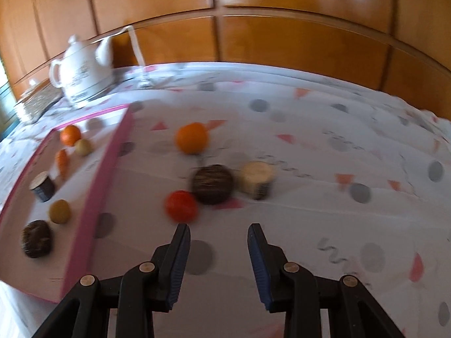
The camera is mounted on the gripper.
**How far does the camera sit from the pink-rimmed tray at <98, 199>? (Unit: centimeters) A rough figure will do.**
18 cm

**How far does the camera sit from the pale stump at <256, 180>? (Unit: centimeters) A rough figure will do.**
18 cm

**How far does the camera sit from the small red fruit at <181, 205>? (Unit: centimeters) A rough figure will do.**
17 cm

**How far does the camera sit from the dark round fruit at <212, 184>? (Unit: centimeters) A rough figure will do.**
19 cm

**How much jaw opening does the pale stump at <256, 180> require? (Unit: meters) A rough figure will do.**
0.03 m

